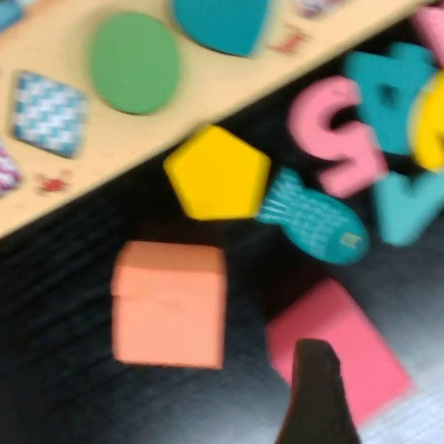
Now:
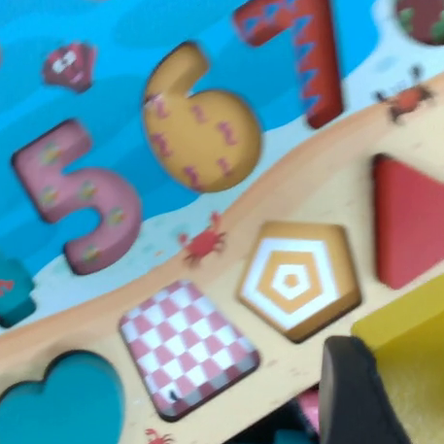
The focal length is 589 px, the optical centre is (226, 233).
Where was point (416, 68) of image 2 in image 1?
out of view
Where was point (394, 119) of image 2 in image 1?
out of view
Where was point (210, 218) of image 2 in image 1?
out of view
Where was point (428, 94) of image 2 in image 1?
out of view
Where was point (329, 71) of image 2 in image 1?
out of view
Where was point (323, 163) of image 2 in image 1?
out of view
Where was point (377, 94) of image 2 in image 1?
out of view
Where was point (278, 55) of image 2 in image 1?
out of view
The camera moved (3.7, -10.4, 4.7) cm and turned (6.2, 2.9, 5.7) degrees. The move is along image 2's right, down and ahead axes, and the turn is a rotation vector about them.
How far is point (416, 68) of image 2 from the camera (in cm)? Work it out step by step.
In image 1: out of view, so can't triangulate
Depth by eye ≈ 17.5 cm
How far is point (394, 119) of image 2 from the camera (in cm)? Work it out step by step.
In image 1: out of view, so can't triangulate
Depth by eye ≈ 17.5 cm
